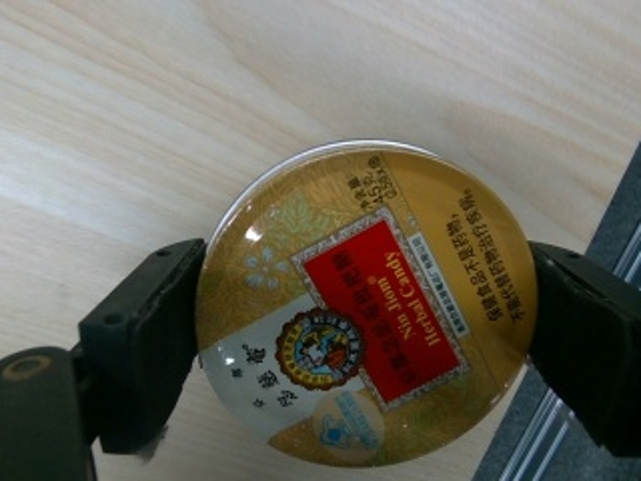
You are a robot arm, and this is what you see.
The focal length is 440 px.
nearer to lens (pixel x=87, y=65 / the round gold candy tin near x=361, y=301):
the round gold candy tin near x=361, y=301
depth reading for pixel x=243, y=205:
7 cm
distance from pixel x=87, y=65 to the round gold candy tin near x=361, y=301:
9 cm
